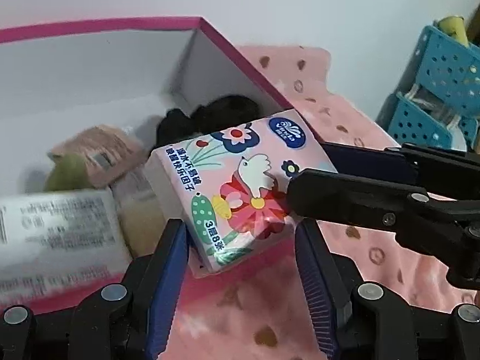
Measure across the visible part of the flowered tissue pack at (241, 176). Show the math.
Real size ≈ 4.9 cm
Edge pixels: (219, 132), (275, 242)
Size in the image = √((275 − 219)² + (242 − 132)²) = 123 px
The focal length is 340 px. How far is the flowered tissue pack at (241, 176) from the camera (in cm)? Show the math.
Depth = focal length × real size / size in the image = 340 × 4.9 / 123 = 13.5 cm
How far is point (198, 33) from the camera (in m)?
0.360
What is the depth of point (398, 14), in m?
0.670
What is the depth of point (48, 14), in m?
0.303
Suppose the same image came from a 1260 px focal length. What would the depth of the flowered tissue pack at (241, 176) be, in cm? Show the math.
Depth = focal length × real size / size in the image = 1260 × 4.9 / 123 = 50.2 cm
